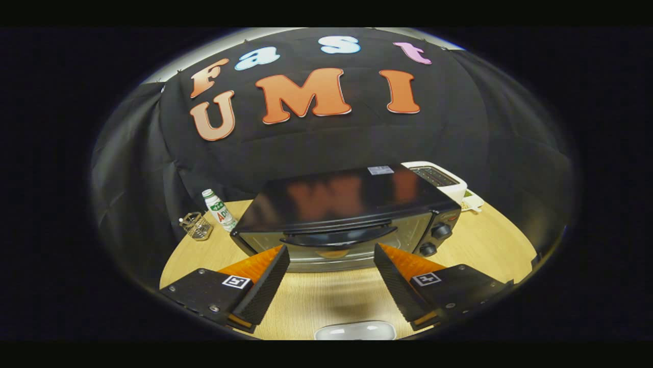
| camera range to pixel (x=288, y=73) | 61.4 centimeters |
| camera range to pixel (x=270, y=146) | 82.3 centimeters |
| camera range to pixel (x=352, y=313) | 22.7 centimeters |
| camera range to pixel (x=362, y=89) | 66.8 centimeters |
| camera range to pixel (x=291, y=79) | 63.7 centimeters |
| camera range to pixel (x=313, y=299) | 26.9 centimeters |
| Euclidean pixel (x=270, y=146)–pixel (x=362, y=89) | 58.8 centimeters |
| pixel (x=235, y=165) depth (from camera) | 87.5 centimeters |
